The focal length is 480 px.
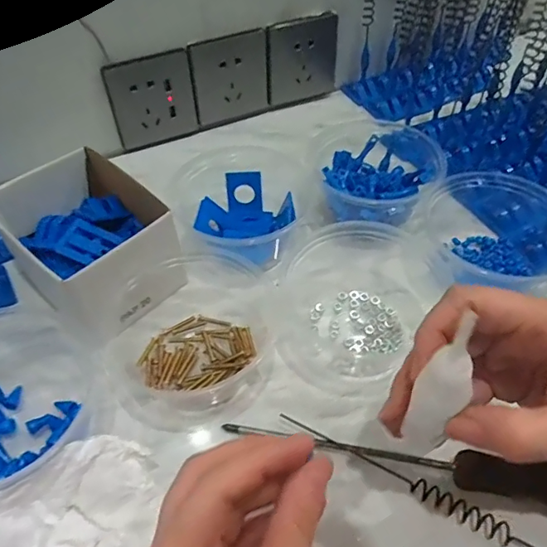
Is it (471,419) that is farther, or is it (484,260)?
(484,260)

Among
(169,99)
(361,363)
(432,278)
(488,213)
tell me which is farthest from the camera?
(169,99)

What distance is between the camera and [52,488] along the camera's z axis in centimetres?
27.1

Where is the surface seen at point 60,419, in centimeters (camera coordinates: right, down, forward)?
(-13.9, 9.6, 31.5)

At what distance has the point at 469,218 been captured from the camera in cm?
44.4

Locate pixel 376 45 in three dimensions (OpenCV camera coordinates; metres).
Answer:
(0.117, -0.257, 0.544)

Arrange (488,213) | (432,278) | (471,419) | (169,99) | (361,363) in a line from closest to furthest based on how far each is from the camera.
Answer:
1. (471,419)
2. (361,363)
3. (432,278)
4. (488,213)
5. (169,99)

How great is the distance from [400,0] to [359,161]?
202 mm

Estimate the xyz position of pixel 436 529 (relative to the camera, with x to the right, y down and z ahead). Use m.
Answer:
(0.095, 0.150, 0.282)

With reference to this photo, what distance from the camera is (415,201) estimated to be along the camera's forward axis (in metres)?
0.408

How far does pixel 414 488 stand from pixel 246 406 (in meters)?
0.118

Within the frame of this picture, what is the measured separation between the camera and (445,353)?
0.188m

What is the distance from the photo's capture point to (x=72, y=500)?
27.7 centimetres

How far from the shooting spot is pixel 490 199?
442 mm

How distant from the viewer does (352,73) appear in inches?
22.18

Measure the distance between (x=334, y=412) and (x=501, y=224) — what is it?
23.3cm

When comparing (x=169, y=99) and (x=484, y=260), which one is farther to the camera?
(x=169, y=99)

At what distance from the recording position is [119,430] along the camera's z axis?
0.317m

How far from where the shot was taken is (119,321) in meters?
0.359

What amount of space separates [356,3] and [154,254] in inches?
14.08

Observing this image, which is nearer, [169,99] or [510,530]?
[510,530]

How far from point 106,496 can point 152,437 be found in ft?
0.167

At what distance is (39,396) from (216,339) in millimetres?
127
